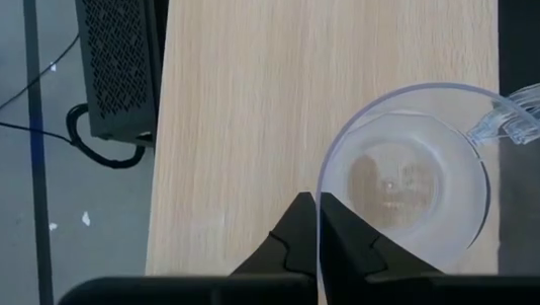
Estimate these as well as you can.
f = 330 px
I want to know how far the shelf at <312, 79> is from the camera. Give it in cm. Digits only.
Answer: 18.9
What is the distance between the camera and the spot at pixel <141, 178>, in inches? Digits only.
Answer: 50.9
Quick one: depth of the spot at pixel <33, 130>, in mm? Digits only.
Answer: 1474
